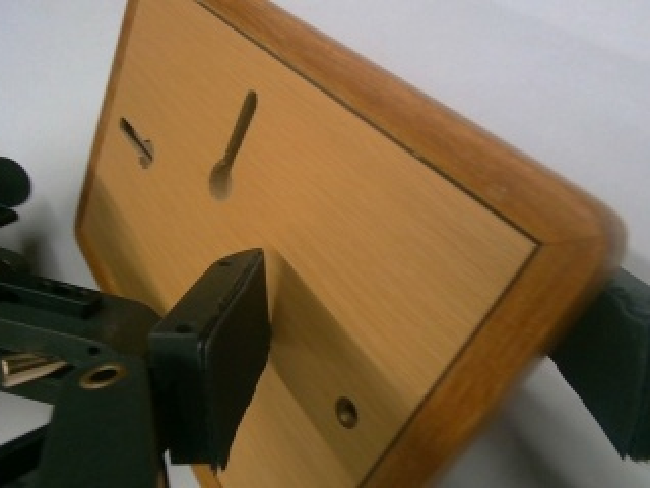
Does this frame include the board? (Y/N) Y
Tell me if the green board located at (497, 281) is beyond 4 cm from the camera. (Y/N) I can't answer that: there isn't a green board in the photo.
